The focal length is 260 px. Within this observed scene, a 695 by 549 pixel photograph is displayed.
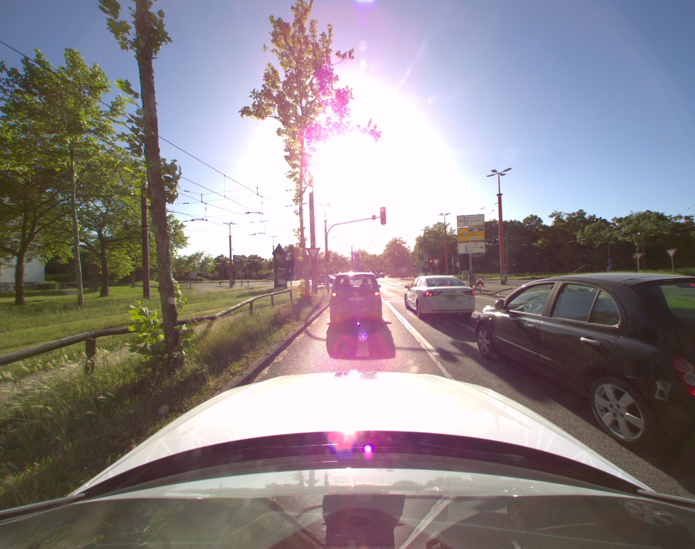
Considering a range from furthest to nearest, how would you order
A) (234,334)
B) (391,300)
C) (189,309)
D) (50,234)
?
(50,234) > (391,300) > (189,309) > (234,334)

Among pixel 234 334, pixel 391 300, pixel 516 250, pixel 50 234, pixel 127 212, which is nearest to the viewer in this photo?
pixel 234 334

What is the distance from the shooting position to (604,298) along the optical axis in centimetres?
268

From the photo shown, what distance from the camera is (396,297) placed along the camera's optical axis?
16752 millimetres

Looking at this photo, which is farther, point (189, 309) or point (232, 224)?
point (232, 224)

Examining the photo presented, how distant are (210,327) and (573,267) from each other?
73604 millimetres

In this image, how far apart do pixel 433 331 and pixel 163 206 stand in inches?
250

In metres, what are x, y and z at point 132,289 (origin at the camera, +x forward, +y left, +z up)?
(42.48, 36.00, -2.62)

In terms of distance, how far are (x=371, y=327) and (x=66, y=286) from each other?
53.7 metres

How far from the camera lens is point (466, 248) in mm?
22159

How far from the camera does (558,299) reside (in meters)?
3.24

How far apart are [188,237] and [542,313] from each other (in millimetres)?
36123

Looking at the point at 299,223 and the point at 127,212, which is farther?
the point at 127,212

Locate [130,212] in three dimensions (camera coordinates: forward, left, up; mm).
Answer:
(21394, 18280, 4920)

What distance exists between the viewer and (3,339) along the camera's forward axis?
21.3ft

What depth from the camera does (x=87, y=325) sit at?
7.85 meters

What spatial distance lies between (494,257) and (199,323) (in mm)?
70588

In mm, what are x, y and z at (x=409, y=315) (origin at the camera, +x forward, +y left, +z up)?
(9357, -2067, -1517)

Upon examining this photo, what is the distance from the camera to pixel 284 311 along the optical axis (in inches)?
341

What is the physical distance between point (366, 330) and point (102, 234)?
3448cm

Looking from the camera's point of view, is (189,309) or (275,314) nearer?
(275,314)

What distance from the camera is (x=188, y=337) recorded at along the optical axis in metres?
3.78

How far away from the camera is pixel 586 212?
199 ft
